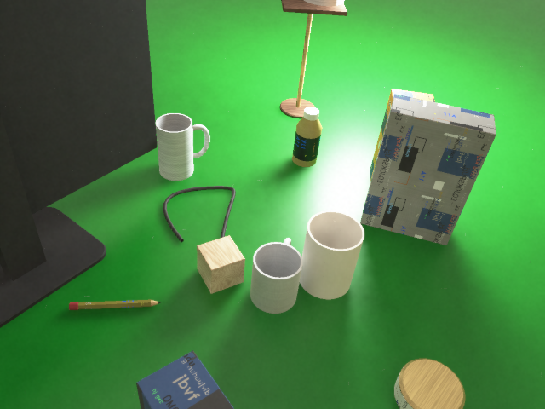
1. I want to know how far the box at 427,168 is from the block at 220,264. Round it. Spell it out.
fourteen inches
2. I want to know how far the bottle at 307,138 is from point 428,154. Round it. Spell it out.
eleven inches
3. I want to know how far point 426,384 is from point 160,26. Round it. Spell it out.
fifty-one inches
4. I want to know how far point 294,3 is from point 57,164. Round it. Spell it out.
twenty-two inches
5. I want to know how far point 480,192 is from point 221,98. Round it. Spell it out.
twenty-five inches
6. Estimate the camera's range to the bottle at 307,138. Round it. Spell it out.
thirty-nine inches
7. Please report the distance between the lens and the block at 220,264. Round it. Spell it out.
twenty-nine inches
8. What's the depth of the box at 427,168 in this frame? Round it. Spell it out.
thirty-two inches
